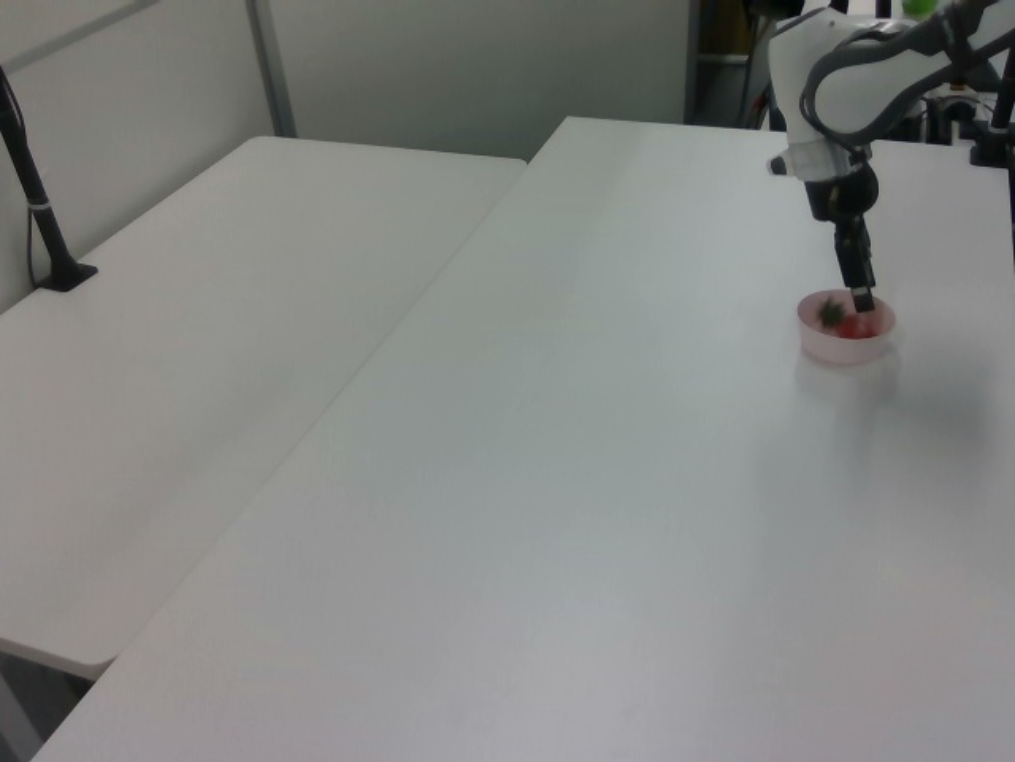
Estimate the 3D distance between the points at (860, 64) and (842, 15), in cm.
13.6
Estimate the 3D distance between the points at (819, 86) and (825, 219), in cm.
20.8
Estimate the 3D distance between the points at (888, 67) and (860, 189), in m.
0.207
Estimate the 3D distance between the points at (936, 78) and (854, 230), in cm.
24.2
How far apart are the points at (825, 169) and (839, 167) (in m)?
0.016
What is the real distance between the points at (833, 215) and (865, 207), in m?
0.036
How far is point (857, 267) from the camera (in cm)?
113.3
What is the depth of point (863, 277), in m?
1.137
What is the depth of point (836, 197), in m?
1.133
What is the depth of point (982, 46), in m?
0.896
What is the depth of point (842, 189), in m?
1.127
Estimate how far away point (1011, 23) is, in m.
0.876
